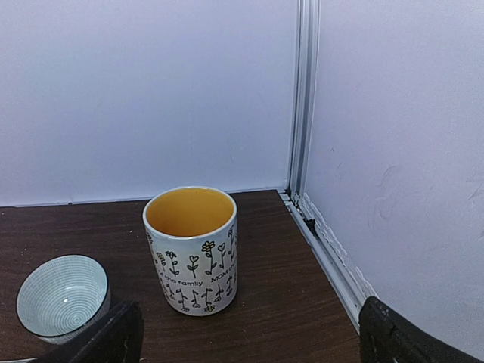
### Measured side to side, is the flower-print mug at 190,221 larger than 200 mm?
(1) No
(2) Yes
(1)

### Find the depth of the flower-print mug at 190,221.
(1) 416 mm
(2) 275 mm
(2)

